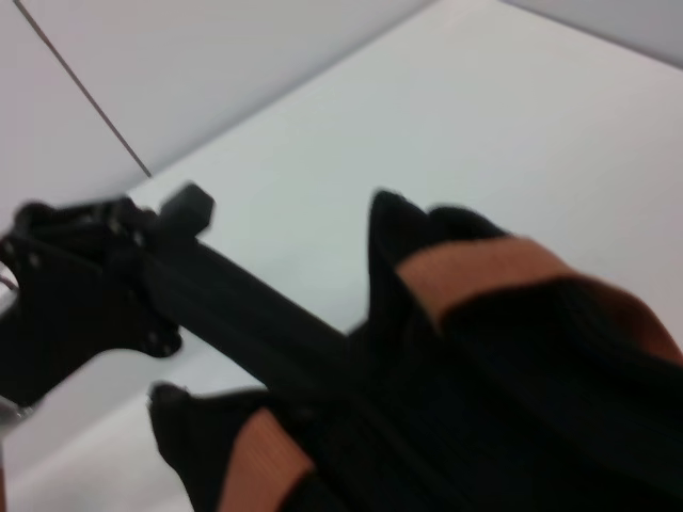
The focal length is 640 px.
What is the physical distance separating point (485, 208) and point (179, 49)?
35.7cm

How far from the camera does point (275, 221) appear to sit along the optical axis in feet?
1.85

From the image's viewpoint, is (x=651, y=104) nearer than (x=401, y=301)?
No

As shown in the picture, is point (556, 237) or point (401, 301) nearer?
point (401, 301)

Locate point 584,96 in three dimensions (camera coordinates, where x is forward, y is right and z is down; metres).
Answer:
(0.532, 0.192, -0.132)

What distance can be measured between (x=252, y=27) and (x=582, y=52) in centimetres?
32.2

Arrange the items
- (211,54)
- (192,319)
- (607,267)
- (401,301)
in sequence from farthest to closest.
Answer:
(211,54) → (607,267) → (192,319) → (401,301)

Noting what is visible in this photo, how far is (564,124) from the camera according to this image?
1.698ft

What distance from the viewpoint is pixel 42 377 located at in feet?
0.96

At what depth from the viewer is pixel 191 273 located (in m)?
0.24

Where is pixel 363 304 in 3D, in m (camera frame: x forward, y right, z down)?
(0.462, 0.010, 0.034)

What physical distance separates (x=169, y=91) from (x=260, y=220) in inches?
7.66

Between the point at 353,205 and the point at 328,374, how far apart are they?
33.7cm

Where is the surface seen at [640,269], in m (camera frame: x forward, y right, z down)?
(0.402, 0.180, 0.007)

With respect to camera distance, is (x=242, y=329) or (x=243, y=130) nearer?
(x=242, y=329)

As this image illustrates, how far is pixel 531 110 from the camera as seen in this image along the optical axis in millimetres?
545

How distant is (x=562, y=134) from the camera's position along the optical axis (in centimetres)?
51.0

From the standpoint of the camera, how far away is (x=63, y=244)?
0.26 m

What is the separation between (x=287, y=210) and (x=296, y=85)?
216mm

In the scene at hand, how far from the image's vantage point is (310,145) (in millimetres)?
629

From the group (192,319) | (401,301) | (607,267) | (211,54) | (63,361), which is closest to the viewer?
(401,301)

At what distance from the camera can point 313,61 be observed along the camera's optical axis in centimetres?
71.6

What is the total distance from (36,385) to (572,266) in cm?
31.7
